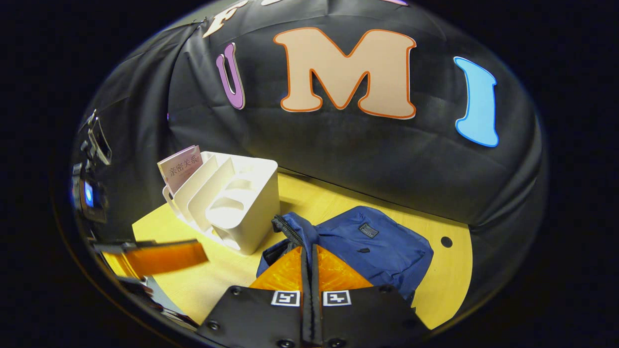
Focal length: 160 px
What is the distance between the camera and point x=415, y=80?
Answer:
252 mm
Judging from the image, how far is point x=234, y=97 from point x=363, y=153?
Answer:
500 mm
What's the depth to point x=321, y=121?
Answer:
442 mm
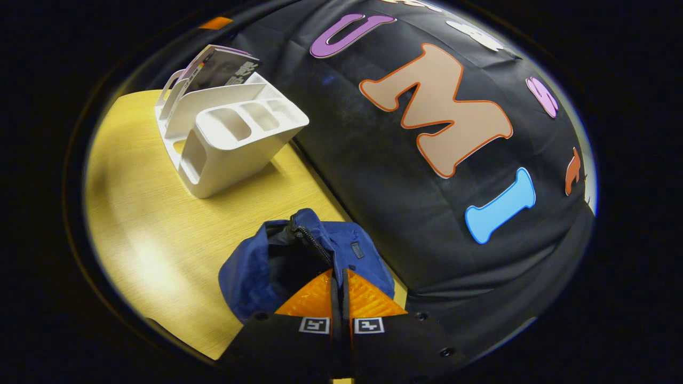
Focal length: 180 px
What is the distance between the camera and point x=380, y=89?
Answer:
358 mm
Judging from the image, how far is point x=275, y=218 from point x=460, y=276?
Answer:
680 mm
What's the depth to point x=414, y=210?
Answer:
485 mm
